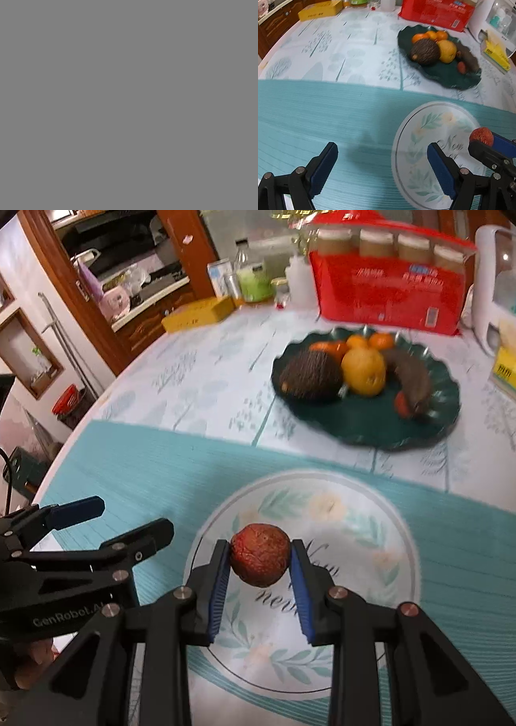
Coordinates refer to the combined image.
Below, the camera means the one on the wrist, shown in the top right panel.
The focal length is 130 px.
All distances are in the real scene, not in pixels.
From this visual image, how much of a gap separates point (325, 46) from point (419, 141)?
31.5cm

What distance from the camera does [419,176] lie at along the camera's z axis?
0.170 meters

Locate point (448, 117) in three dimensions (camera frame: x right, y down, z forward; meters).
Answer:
(0.117, 0.023, 0.223)

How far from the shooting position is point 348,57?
0.269m

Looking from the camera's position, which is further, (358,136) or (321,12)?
(321,12)

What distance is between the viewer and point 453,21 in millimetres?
370

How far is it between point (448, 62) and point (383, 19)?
10.98 inches

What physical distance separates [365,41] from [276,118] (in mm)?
278

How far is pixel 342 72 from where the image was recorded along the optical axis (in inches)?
9.74

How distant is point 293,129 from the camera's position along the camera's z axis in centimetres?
18.0

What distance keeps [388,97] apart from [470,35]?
53.0 cm

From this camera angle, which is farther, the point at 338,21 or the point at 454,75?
the point at 338,21

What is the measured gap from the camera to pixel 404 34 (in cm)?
30.2

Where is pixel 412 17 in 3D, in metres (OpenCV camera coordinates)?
(0.096, -0.315, 0.377)

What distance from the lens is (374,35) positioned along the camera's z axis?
0.321 meters

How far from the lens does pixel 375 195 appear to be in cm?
15.1

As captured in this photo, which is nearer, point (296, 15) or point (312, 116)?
point (312, 116)
